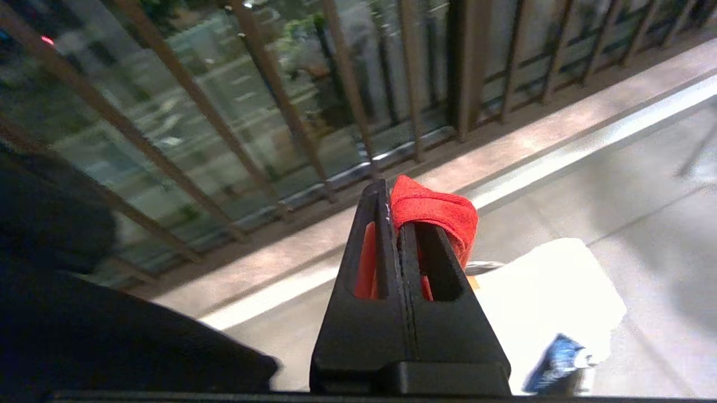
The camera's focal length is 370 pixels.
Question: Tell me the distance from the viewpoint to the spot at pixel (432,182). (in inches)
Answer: 39.9 in

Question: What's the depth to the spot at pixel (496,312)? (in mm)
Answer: 736 mm

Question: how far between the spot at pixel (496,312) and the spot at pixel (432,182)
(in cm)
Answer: 40.2 cm

